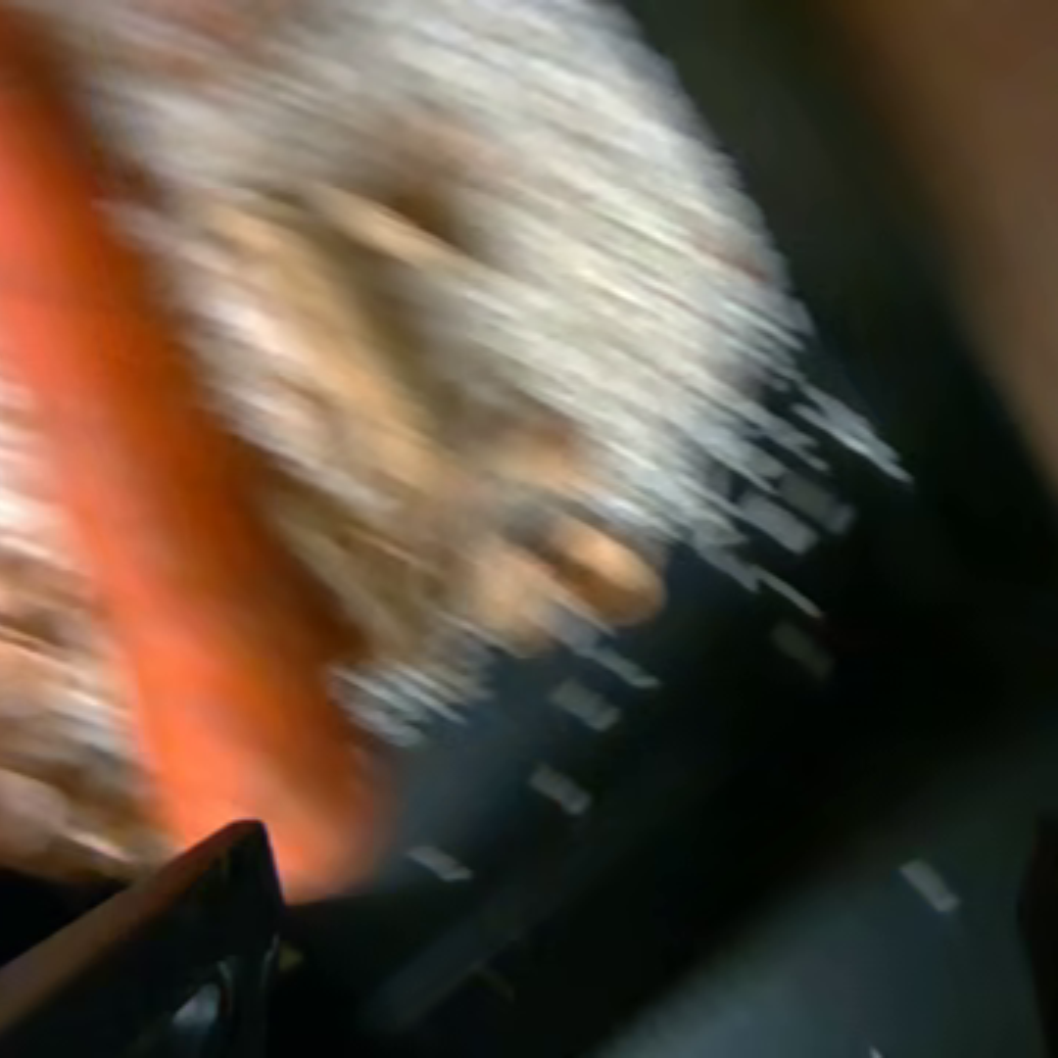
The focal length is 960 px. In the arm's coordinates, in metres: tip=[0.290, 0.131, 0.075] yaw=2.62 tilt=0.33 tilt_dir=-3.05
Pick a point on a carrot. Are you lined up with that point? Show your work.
Carrot: at (130, 501)
Where the gripper would land: (527, 594)
Offset right in the picture ≈ -0.060 m
Offset up in the picture ≈ 0.024 m
Picture right, in the arm's axes = (cos(yaw), sin(yaw)) = (cos(2.62), sin(2.62)) = (-0.867, 0.498)
Picture up, in the arm's axes = (-sin(yaw), cos(yaw)) = (-0.498, -0.867)
Move = offset right × picture right + offset up × picture up = -0.060 × (-0.867, 0.498) + 0.024 × (-0.498, -0.867) = (0.040, -0.051) m
New position = tip + move = (0.290, 0.131) + (0.040, -0.051) = (0.330, 0.080) m
Length of the move = √(0.040² + (-0.051)²) = 0.065 m
Lined up (within 0.02 m)? 0.065 ≥ 0.02, so no
